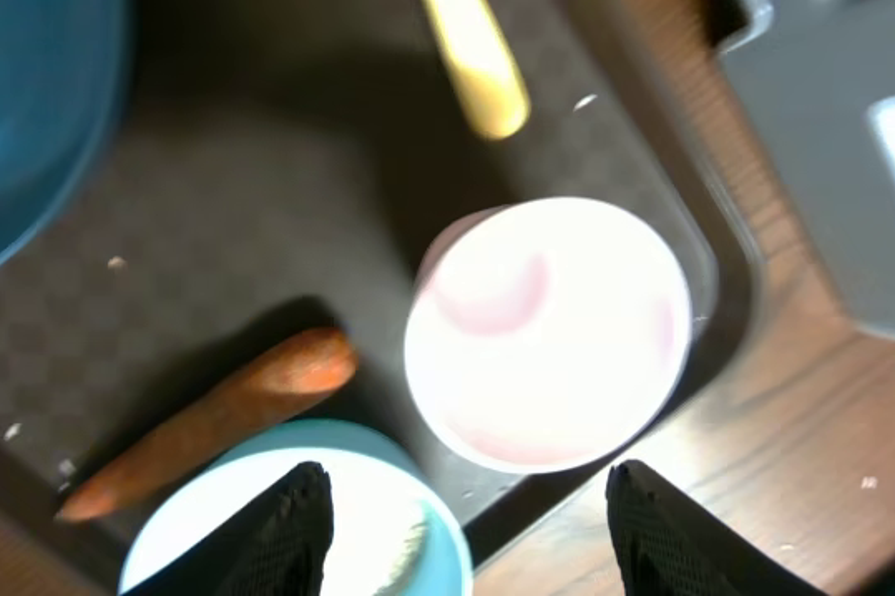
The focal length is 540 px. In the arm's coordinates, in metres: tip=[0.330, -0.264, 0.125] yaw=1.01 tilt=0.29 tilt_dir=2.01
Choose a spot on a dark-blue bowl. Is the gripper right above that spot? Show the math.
Dark-blue bowl: pixel (27, 53)
Going straight down, the gripper lands at: (432, 391)
Error right in the picture ≈ -0.126 m
Error up in the picture ≈ 0.093 m
Picture right, in the arm's axes = (cos(yaw), sin(yaw)) = (cos(1.01), sin(1.01)) = (0.532, 0.847)
Picture up, in the arm's axes = (-sin(yaw), cos(yaw)) = (-0.847, 0.532)
Move = error right × picture right + error up × picture up = -0.126 × (0.532, 0.847) + 0.093 × (-0.847, 0.532) = (-0.146, -0.057) m
Target = tip + move = (0.330, -0.264) + (-0.146, -0.057) = (0.184, -0.321) m
Length of the move = √((-0.146)² + (-0.057)²) = 0.157 m
Lined up (within 0.02 m)? 0.157 ≥ 0.02, so no
